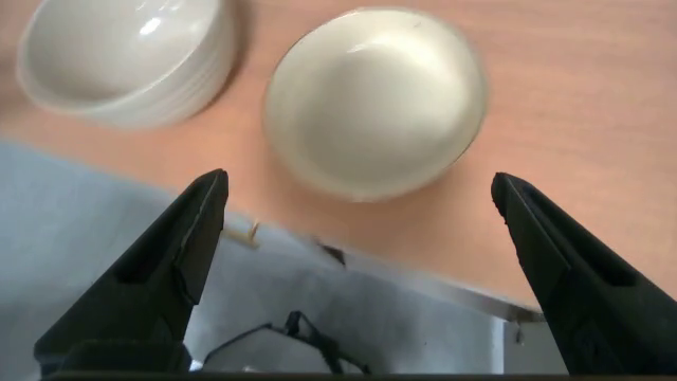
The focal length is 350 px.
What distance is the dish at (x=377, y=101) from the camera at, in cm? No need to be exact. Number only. 25
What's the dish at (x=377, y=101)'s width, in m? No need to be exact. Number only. 0.15
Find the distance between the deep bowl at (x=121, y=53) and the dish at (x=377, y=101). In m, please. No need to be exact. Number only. 0.20
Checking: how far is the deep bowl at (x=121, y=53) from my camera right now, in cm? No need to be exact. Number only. 27
